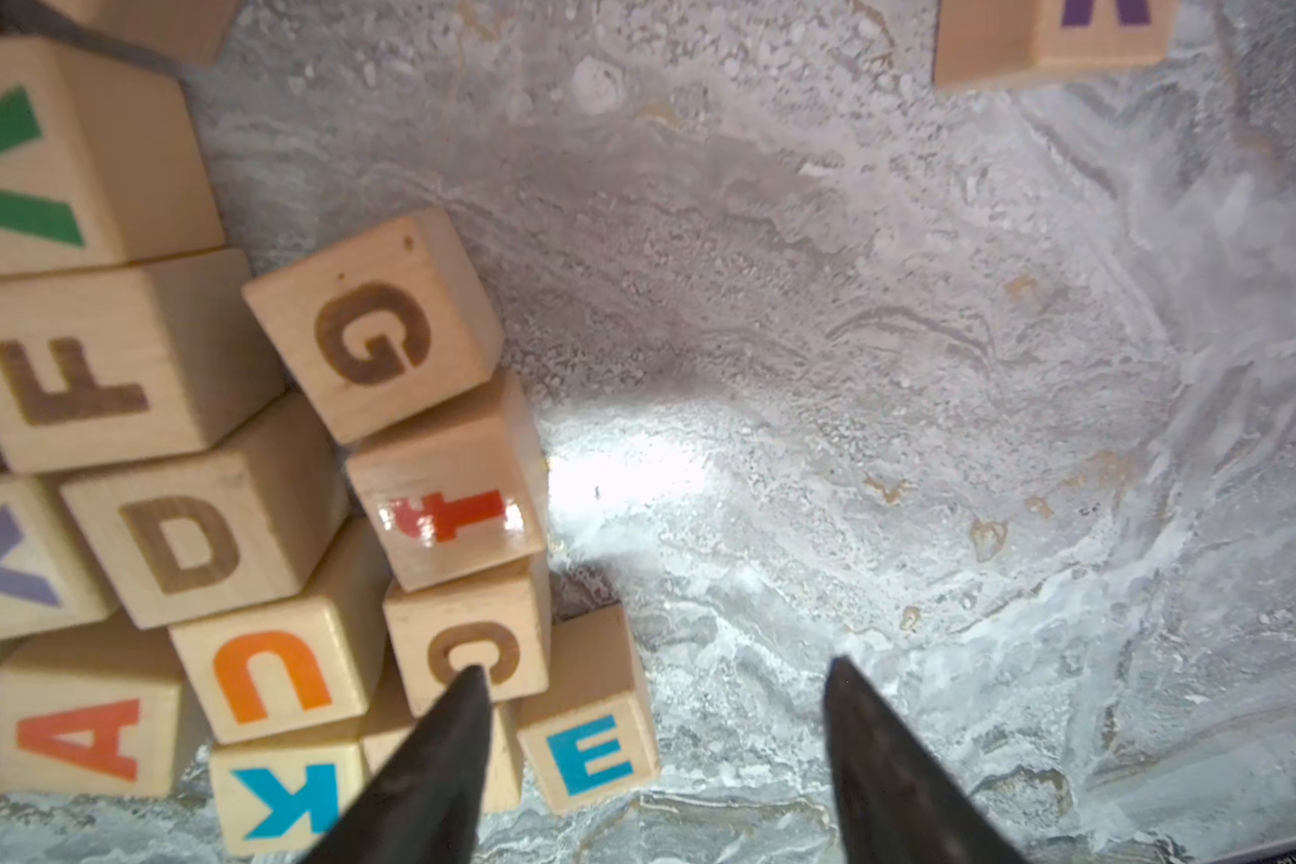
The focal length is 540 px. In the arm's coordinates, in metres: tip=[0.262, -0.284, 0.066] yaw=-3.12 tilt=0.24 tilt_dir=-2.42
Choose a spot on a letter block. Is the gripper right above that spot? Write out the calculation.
Letter block: pixel (379, 320)
Going straight down, the gripper lands at: (622, 516)
Error right in the picture ≈ -0.044 m
Error up in the picture ≈ 0.058 m
Picture right, in the arm's axes = (cos(yaw), sin(yaw)) = (cos(-3.12), sin(-3.12)) = (-1.000, -0.022)
Picture up, in the arm's axes = (-sin(yaw), cos(yaw)) = (0.022, -1.000)
Move = error right × picture right + error up × picture up = -0.044 × (-1.000, -0.022) + 0.058 × (0.022, -1.000) = (0.045, -0.057) m
Target = tip + move = (0.262, -0.284) + (0.045, -0.057) = (0.307, -0.341) m
Distance to move = √(0.045² + (-0.057)²) = 0.073 m
Lined up (within 0.02 m)? 0.073 ≥ 0.02, so no
